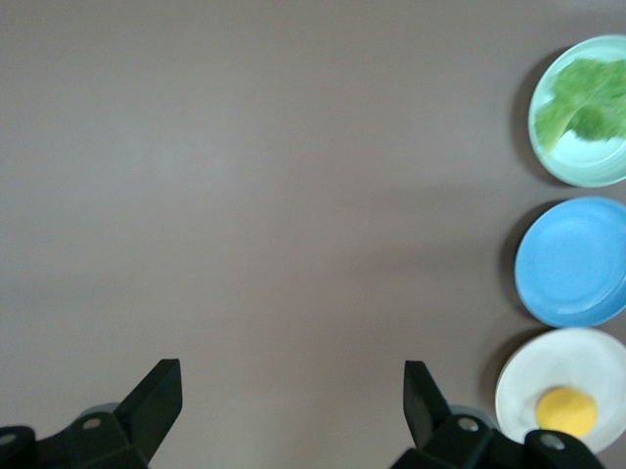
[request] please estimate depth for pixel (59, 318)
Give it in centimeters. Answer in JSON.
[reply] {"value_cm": 58.0}
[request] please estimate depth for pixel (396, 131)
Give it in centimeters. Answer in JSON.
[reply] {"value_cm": 53.9}
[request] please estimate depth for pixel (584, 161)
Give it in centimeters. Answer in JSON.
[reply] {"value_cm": 54.3}
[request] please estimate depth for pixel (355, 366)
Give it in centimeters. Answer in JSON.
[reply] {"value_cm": 60.3}
